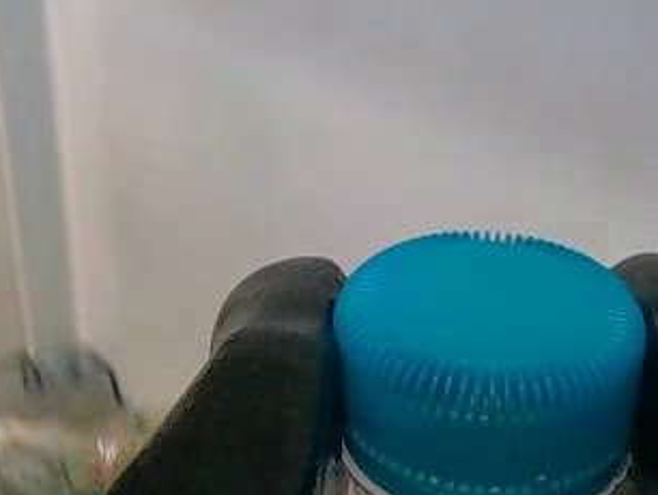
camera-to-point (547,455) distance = 7.1 centimeters
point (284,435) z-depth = 6.5 centimeters
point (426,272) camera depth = 8.5 centimeters
